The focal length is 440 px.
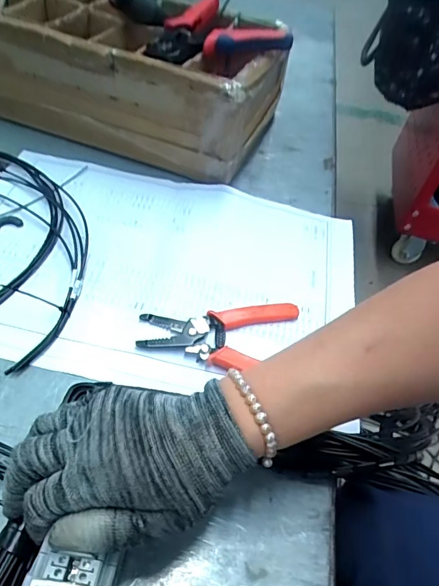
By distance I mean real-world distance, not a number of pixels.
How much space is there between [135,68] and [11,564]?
500mm

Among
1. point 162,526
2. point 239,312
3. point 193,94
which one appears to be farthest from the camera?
point 193,94

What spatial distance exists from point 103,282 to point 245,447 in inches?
9.82

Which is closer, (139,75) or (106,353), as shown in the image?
(106,353)

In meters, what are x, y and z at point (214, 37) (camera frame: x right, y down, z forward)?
(-0.007, -0.301, 0.553)

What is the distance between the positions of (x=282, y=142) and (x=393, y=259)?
751mm

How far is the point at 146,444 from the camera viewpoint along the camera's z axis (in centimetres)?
22.7

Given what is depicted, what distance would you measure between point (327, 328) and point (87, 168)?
40.8cm

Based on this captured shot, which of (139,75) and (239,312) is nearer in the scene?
(239,312)

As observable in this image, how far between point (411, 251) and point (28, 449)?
1.243m

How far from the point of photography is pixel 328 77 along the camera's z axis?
97.9 cm

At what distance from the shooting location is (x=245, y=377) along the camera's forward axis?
25.6cm

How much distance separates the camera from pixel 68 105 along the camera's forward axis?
22.69 inches

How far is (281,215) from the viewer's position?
0.551 m

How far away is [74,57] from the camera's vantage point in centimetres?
53.4

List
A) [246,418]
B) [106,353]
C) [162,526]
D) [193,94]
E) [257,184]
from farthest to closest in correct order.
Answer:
1. [257,184]
2. [193,94]
3. [106,353]
4. [246,418]
5. [162,526]

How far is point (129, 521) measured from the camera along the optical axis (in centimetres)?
21.5

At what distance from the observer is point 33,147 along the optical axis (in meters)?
0.588

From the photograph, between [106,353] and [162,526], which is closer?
[162,526]

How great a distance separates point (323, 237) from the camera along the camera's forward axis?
537 mm

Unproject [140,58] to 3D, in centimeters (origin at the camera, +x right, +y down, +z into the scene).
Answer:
(-8.9, -26.1, 51.5)

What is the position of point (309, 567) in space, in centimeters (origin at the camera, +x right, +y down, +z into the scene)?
(5.9, 17.9, 27.2)

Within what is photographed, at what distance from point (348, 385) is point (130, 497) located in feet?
0.433
